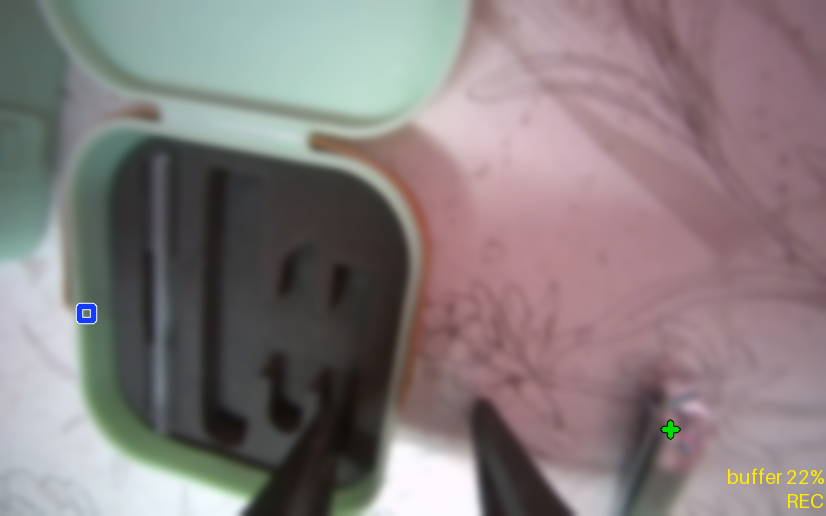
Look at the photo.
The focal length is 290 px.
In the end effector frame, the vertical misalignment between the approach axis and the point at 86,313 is 3.0 cm up.
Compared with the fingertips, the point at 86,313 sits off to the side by 10.4 cm left.
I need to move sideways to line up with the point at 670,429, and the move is 7.6 cm right.
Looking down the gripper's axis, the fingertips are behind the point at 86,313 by 1.2 cm.
